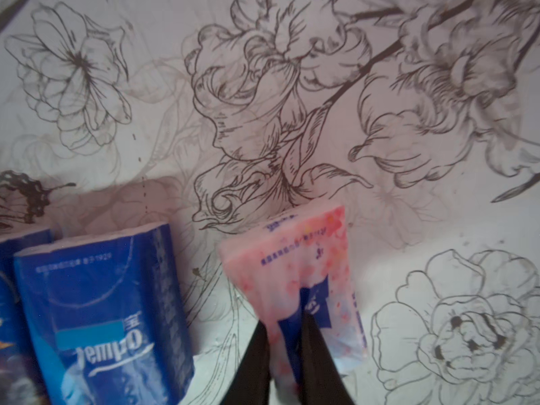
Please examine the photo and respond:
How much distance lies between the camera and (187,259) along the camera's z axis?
0.399 ft

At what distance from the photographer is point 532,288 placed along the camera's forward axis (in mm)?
118

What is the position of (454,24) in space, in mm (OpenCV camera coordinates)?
(93, -83, 106)

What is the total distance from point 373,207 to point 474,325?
87mm

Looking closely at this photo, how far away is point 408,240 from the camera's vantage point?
0.118 m

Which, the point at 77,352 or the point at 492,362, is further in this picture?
the point at 492,362

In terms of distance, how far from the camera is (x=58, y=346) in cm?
9.9

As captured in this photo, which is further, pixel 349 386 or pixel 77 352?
pixel 349 386

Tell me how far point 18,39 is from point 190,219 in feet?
0.373

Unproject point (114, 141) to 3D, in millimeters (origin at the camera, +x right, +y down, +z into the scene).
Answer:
(-77, -28, 119)

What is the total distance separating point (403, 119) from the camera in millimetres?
112

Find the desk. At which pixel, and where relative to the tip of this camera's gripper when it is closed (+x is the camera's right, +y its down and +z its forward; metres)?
(423, 104), offset (0.071, -0.096, 0.015)

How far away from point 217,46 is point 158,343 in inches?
5.05

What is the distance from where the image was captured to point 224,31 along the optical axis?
112mm

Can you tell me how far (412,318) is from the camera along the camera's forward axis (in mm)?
122

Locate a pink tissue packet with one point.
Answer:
(294, 266)

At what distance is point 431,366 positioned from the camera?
124mm

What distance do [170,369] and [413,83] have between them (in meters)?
0.169
